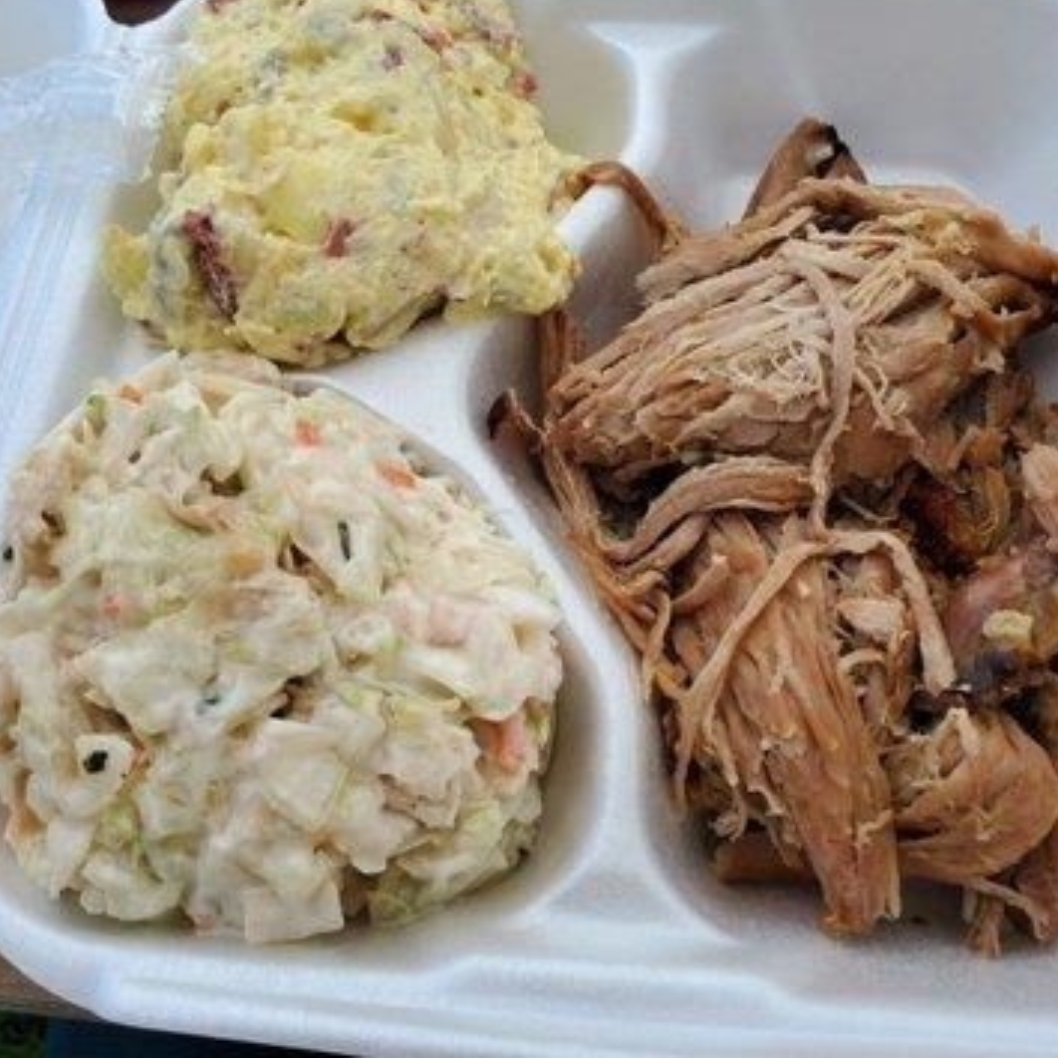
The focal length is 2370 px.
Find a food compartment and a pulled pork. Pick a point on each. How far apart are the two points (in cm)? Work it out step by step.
Food compartment: at (1044, 165), depth ≈ 47.3 cm
Pulled pork: at (871, 533), depth ≈ 40.9 cm
Offset in the image plane ≈ 8.4 cm
Depth offset = 47.3 − 40.9 = 6.4 cm
Total distance = √(offset in the image plane² + depth offset²) = √(8.4² + 6.4²) = 10.6 cm
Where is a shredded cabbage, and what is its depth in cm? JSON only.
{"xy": [261, 664], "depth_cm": 37.4}
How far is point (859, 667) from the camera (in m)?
0.395
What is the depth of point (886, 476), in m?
0.419
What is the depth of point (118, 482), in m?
0.391
